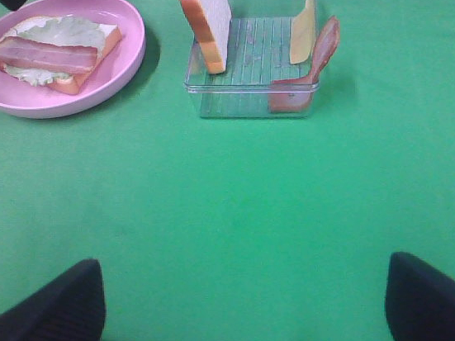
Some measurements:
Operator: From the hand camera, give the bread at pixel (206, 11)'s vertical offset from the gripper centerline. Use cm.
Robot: That's 8.0 cm up, gripper frame.
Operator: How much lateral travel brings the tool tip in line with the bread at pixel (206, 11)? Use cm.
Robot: It comes to 2.7 cm to the left.
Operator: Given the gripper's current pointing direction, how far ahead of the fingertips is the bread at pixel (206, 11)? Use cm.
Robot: Approx. 35.0 cm.
